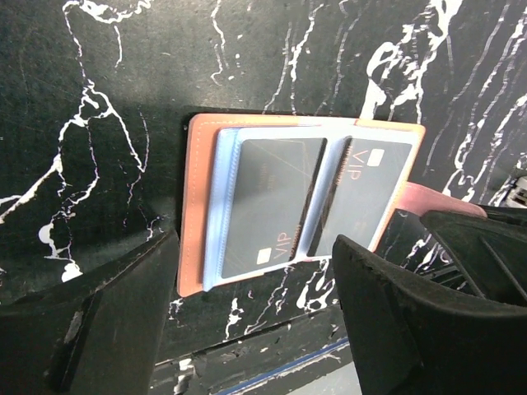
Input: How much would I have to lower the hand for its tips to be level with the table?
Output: Approximately 1.3 inches
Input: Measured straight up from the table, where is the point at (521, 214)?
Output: Approximately 2.9 inches
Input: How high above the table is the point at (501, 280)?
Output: Approximately 3.4 inches
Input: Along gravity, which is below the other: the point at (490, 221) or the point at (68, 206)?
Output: The point at (68, 206)
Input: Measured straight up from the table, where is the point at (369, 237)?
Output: Approximately 0.6 inches
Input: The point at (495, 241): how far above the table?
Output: Approximately 2.9 inches
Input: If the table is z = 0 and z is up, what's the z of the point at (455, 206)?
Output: Approximately 1.8 inches
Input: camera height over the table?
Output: Approximately 5.2 inches
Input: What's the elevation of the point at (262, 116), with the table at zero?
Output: Approximately 0.0 inches
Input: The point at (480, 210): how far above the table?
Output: Approximately 2.3 inches
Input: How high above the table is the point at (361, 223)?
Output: Approximately 0.6 inches
